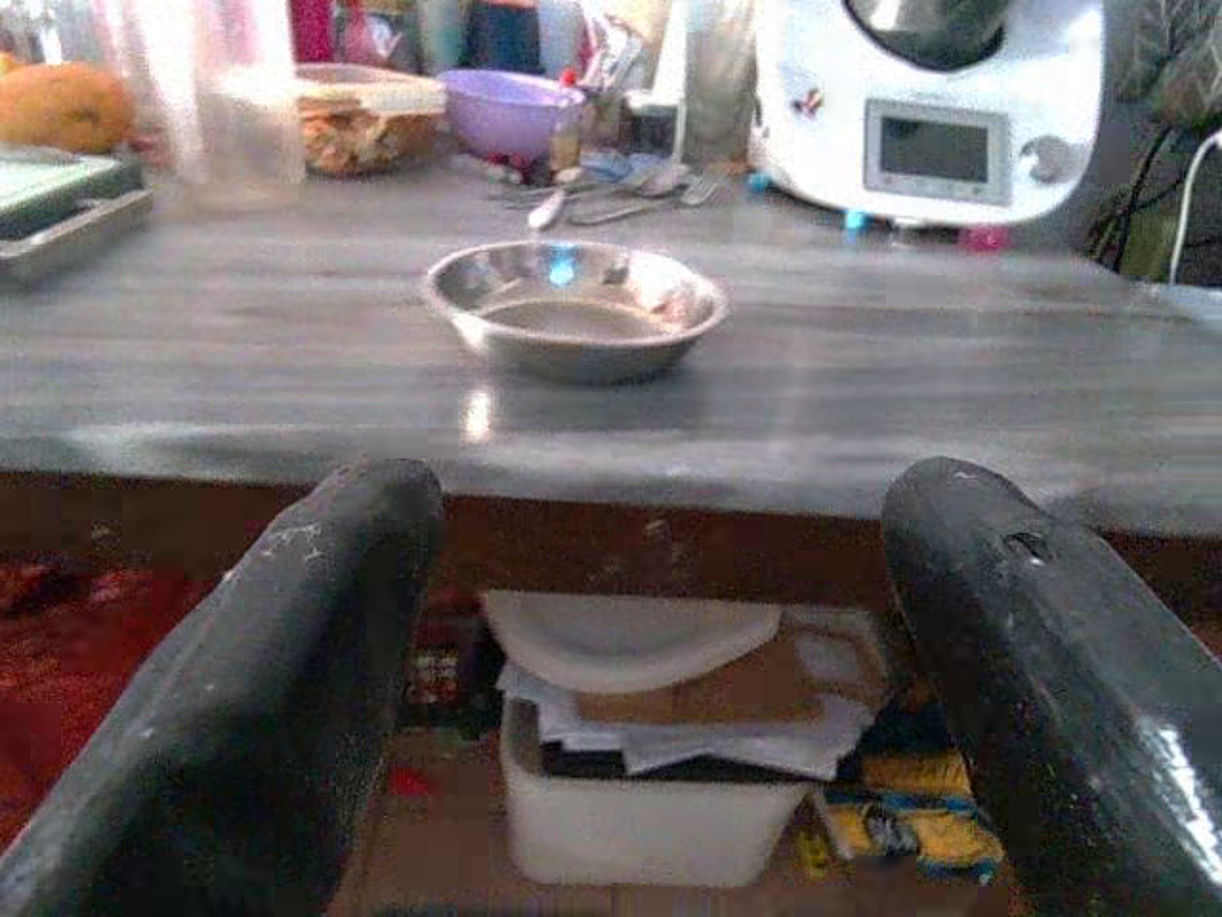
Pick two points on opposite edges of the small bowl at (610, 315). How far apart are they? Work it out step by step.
Actual span ~ 13.0 cm
Edge pixels: (427, 297), (718, 326)
Span in pixels = sqrt((718 - 427)**2 + (326 - 297)**2) = 292 px
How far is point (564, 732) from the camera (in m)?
0.744
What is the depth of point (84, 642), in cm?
51.0
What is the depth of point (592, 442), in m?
0.308
